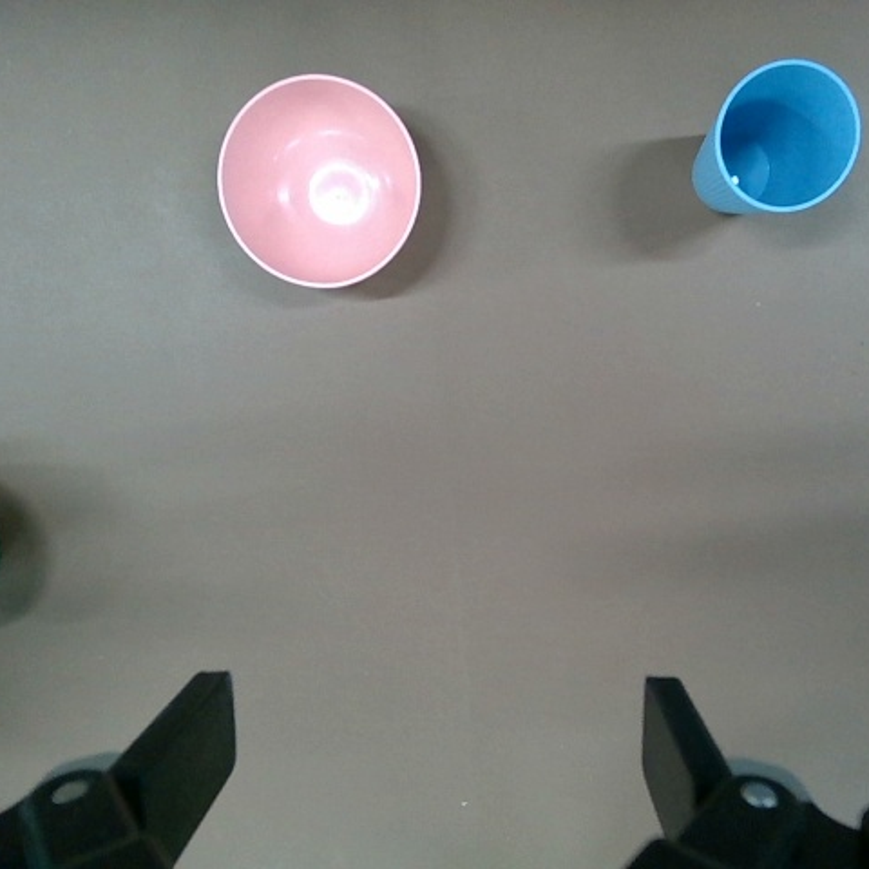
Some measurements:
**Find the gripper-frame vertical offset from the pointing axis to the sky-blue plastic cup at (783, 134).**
up by 8.8 inches

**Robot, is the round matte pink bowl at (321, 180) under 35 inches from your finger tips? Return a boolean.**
true

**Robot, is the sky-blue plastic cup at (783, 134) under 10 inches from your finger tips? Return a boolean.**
false

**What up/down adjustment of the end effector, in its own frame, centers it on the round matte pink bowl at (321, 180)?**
up by 8.0 inches

